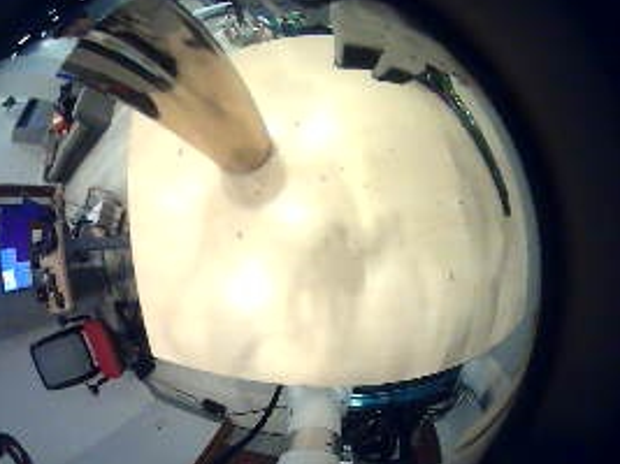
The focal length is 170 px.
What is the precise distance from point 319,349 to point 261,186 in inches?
11.06

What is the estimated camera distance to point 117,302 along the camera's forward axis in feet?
2.616

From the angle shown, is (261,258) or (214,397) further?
(214,397)

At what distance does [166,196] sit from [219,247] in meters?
0.174

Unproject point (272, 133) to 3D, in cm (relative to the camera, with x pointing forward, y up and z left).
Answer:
(29.2, 17.3, 4.8)

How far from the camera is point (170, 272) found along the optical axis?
0.853ft

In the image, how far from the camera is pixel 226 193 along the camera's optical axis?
27.9cm

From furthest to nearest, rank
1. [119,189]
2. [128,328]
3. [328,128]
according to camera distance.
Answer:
1. [119,189]
2. [128,328]
3. [328,128]

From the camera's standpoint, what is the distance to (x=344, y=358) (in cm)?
25.6

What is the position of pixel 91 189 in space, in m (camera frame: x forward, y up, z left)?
(0.835, 0.661, 2.069)

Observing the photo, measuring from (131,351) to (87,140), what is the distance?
2.905 meters

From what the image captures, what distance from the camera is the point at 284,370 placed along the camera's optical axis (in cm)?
25.0

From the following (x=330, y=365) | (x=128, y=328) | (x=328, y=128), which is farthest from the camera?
(x=128, y=328)

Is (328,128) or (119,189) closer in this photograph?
(328,128)

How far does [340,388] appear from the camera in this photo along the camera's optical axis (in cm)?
26.9

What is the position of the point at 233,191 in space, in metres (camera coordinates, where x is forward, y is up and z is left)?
(0.280, 0.074, 0.122)

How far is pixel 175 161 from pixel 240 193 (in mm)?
178

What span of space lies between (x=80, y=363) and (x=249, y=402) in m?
1.427

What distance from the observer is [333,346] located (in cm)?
25.8

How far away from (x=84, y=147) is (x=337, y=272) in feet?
11.024

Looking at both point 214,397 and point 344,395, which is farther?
point 214,397

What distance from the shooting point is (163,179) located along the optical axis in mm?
281

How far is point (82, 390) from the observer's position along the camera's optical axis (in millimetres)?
109
